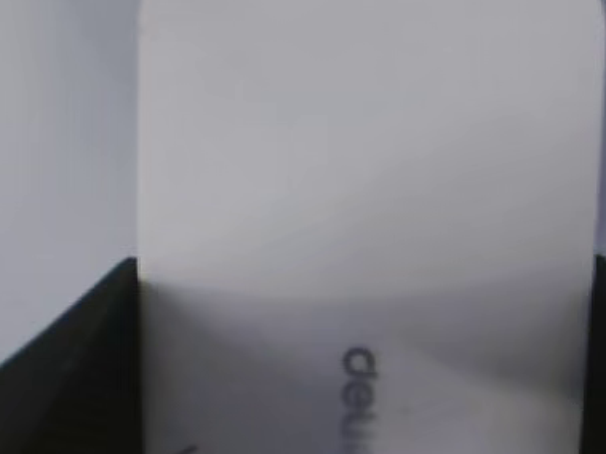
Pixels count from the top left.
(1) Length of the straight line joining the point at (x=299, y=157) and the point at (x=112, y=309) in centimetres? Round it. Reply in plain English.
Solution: Straight-line distance, the point at (x=299, y=157) to the point at (x=112, y=309): 3 centimeters.
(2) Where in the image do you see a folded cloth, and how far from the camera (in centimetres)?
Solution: I'd need a view that shows the folded cloth, and this one doesn't.
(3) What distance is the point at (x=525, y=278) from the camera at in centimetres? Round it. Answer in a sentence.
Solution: From where the picture was taken, the point at (x=525, y=278) is about 10 centimeters away.
